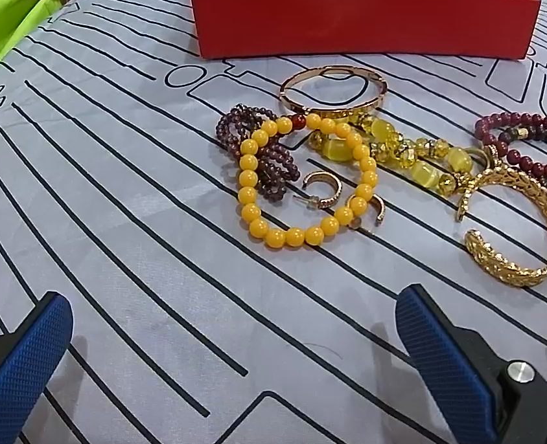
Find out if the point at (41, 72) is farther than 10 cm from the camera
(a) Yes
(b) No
(a) Yes

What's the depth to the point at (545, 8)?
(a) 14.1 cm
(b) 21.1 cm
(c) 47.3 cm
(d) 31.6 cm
(d) 31.6 cm

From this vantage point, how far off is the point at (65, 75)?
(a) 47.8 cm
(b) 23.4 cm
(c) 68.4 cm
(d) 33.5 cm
(b) 23.4 cm

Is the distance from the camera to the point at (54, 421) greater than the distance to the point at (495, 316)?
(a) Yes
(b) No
(b) No

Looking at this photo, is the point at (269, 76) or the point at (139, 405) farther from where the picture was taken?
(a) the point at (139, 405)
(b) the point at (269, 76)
(b) the point at (269, 76)

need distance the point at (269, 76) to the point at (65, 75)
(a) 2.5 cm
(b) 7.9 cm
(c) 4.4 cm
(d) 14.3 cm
(d) 14.3 cm

